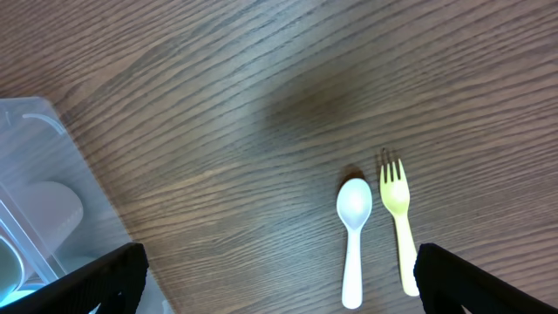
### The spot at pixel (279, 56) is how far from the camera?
0.233 m

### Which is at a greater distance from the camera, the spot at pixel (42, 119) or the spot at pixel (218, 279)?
the spot at pixel (218, 279)

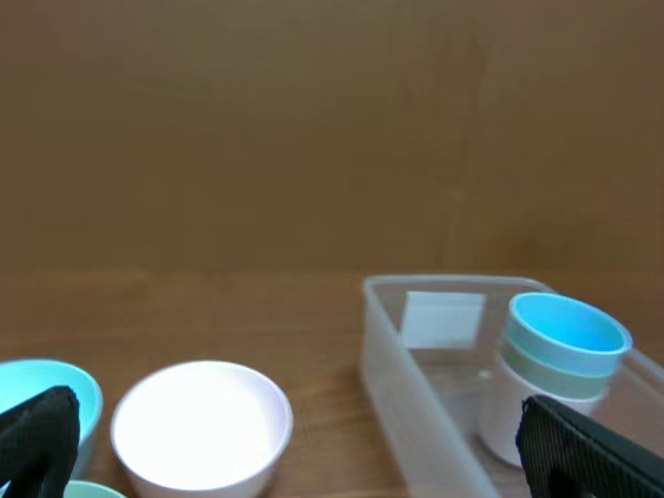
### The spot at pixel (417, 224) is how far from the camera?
0.669 m

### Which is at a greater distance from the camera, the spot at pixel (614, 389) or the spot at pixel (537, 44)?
the spot at pixel (537, 44)

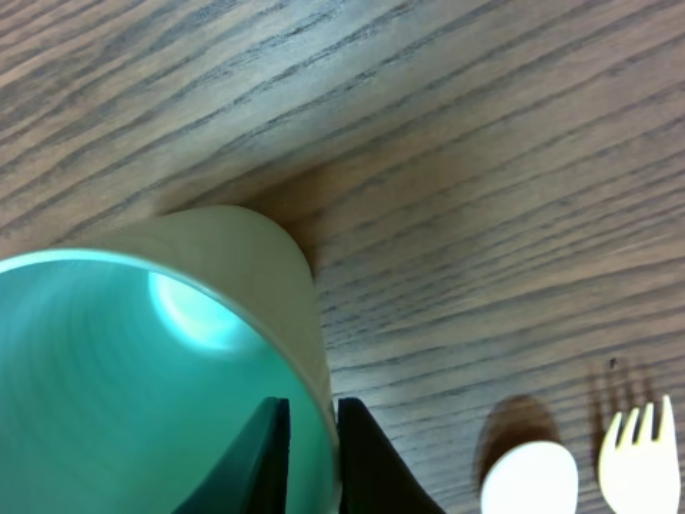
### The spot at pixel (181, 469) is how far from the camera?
0.123 m

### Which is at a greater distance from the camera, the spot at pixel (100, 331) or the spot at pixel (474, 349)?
the spot at pixel (474, 349)

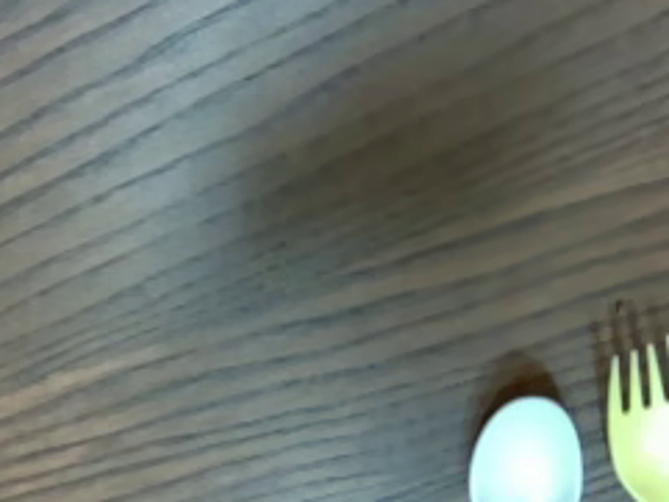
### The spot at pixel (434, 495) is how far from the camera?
0.275 m

